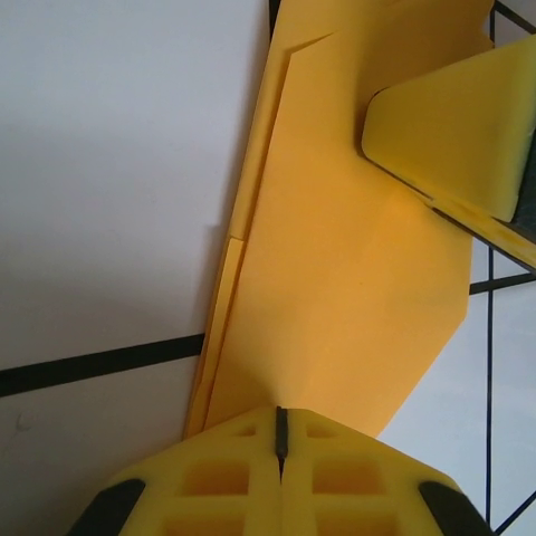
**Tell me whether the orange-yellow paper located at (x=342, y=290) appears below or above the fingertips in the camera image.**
The orange-yellow paper located at (x=342, y=290) appears above the fingertips in the camera image.

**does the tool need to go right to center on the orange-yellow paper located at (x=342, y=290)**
Yes.

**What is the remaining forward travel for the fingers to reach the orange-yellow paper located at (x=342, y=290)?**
2.6 centimetres in the pointing direction.

